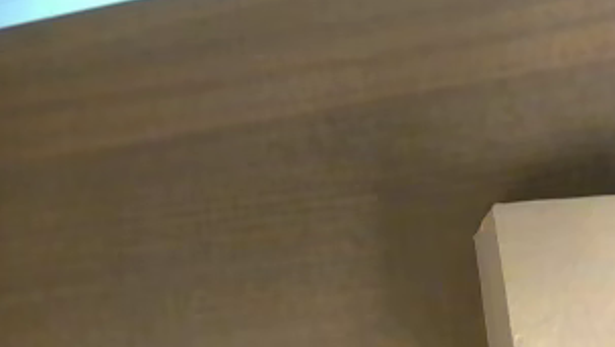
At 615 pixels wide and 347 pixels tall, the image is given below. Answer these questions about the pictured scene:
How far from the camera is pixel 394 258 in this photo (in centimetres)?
52.0

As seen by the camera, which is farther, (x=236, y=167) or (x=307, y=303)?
(x=236, y=167)

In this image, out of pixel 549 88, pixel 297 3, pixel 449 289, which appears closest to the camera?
pixel 449 289

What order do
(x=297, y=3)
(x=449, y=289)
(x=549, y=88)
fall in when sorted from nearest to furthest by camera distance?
(x=449, y=289) → (x=549, y=88) → (x=297, y=3)

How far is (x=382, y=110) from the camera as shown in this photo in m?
0.560

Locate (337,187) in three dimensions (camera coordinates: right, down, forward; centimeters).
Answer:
(2.3, 1.1, 54.4)

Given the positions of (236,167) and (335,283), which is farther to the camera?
(236,167)

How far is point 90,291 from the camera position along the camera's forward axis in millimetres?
538

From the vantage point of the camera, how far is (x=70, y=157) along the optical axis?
22.81 inches

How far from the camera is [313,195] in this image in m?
0.543

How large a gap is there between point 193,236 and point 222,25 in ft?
0.655

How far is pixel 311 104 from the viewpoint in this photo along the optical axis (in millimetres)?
570

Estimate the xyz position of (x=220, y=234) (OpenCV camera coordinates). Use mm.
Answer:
(-73, 50, 542)

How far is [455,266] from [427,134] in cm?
11.0

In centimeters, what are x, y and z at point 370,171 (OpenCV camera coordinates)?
(5.0, -0.2, 54.4)

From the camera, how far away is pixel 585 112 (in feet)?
1.775

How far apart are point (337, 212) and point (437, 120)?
112mm

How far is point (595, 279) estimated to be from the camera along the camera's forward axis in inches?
15.64

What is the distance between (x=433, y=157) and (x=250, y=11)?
0.216 metres

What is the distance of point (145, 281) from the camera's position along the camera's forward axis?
1.758ft

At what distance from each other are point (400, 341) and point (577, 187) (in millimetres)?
180

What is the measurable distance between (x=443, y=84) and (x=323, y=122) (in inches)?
4.12

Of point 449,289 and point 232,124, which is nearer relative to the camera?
point 449,289
